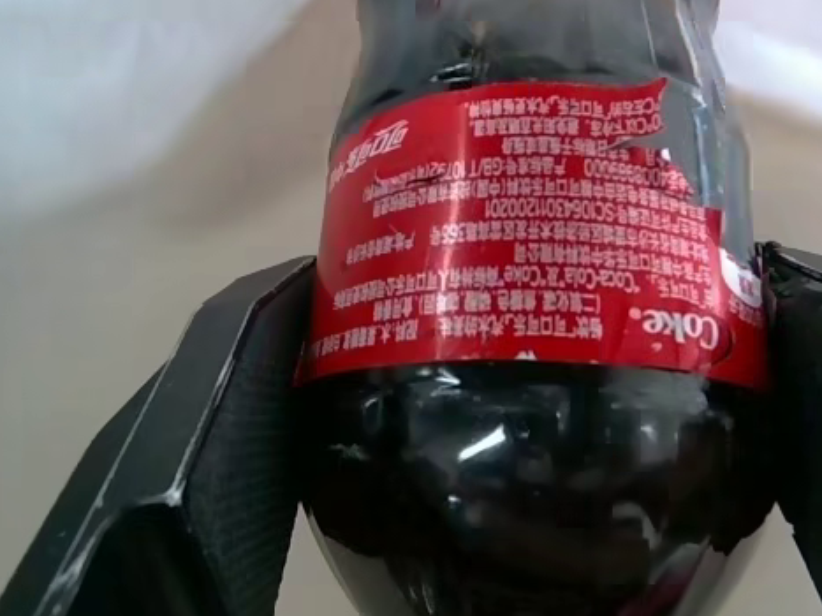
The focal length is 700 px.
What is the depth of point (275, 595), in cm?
7.3
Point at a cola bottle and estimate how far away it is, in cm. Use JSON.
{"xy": [532, 381], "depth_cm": 6.5}
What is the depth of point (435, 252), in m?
0.071
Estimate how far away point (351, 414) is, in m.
0.072
